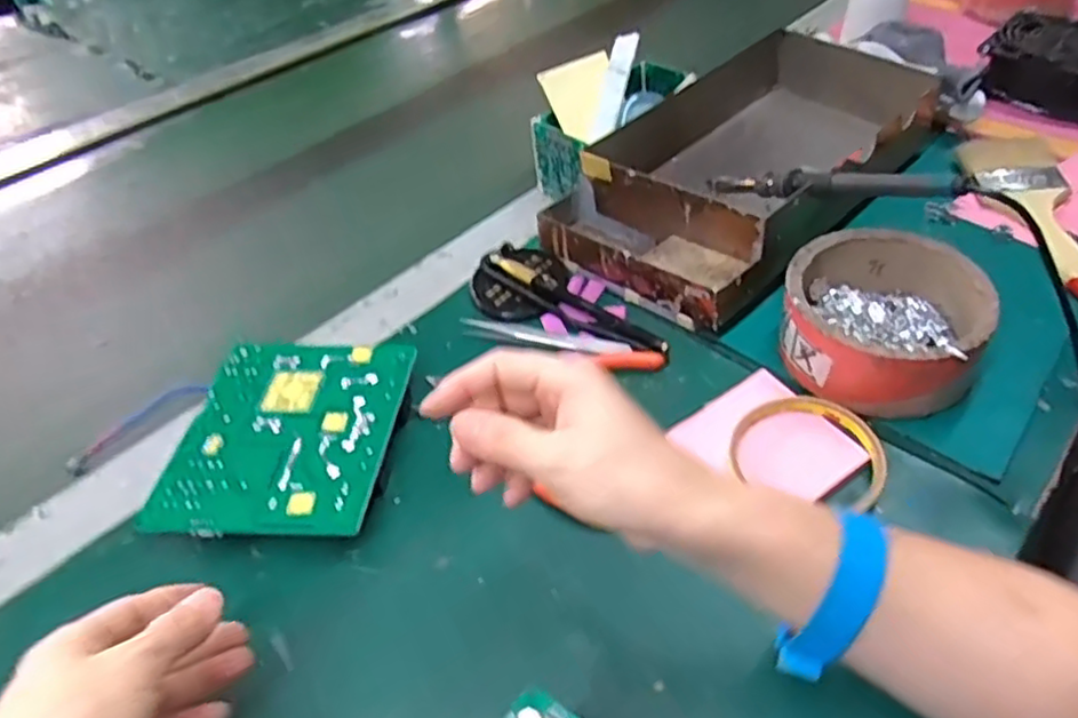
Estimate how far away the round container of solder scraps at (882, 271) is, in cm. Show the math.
Opposite edges: (782, 323), (998, 323)
Physical size: about 13.5 cm
Size in the image = 998 - 782 = 216 px
Focal length: about 750 px
Depth = focal length * physical size / size in the image = 750 * 13.5 / 216 = 46.9 cm
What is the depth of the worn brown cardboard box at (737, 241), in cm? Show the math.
Opposite edges: (542, 244), (937, 77)
Physical size: about 34.1 cm
Size in the image = sqrt((937 - 542)^2 + (244 - 77)^2) = 429 px
Depth = focal length * physical size / size in the image = 750 * 34.1 / 429 = 59.6 cm
